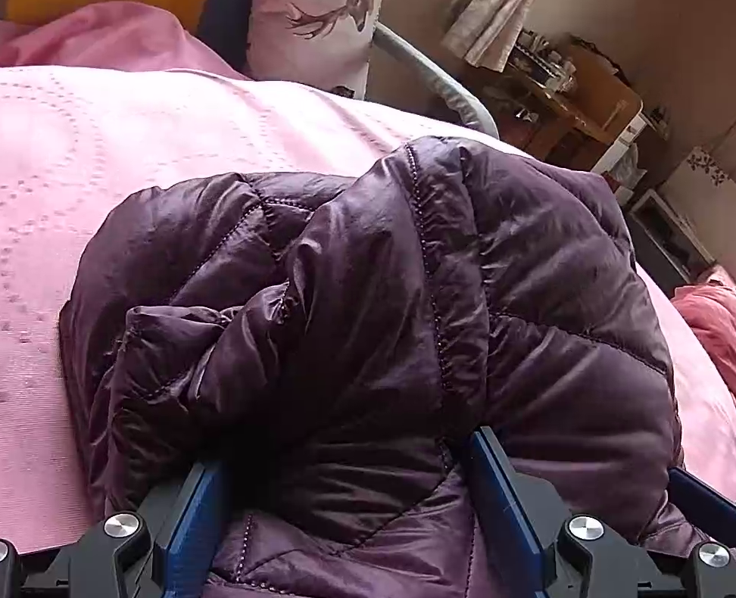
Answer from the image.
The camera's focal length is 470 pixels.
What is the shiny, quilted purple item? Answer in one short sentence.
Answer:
It is a puffer jacket.
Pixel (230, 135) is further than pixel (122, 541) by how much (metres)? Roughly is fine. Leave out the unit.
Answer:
0.20
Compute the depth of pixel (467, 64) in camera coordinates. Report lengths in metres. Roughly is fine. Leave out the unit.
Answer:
1.58
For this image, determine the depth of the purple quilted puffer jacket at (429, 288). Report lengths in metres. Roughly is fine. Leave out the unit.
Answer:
0.12
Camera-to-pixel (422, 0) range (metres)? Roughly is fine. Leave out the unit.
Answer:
1.29
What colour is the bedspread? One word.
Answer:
Pink
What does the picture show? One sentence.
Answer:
A dark purple puffer jacket lies on a bed with a pink cover, with gripper jaws in front of it and a cluttered room behind.
